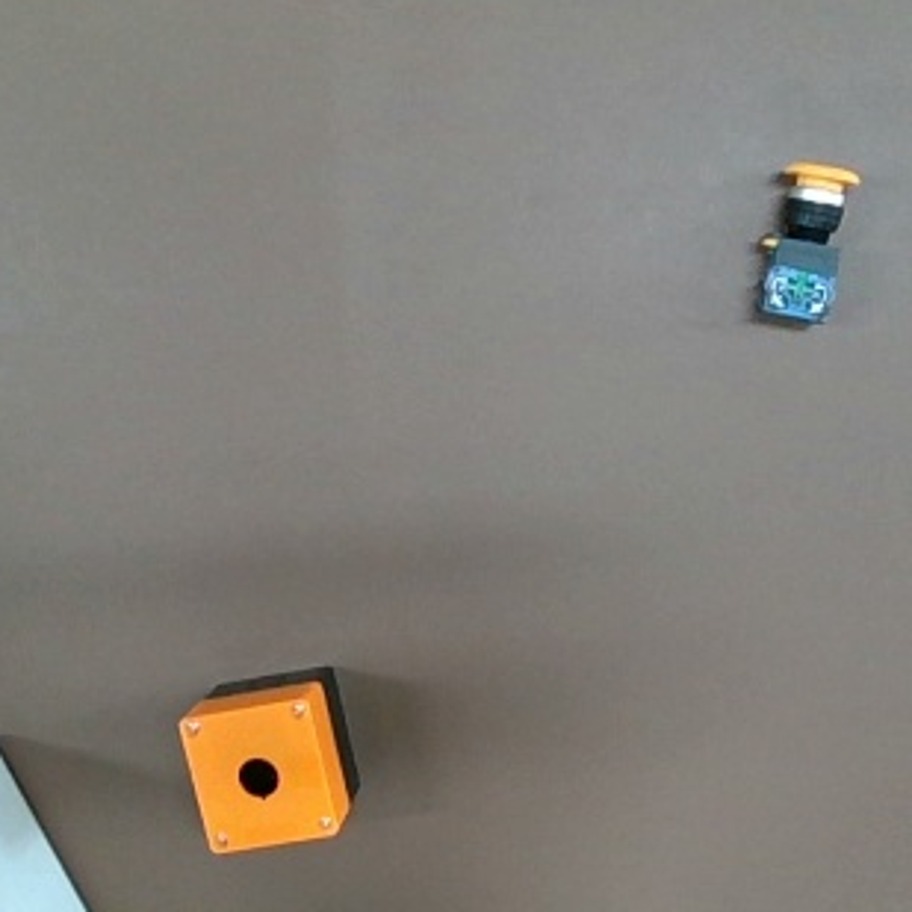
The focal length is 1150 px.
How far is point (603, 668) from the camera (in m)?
0.653
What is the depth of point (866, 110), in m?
0.593
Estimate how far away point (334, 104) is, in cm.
60.5
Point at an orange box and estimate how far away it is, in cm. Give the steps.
Location: (270, 739)
Endpoints: (253, 681), (287, 843)
Apparent size = sqrt((287 - 253)^2 + (843 - 681)^2) = 166 px
True size ≈ 9.0 cm
Distance = focal length * true size / apparent size = 1150 * 9.0 / 166 = 62.3 cm
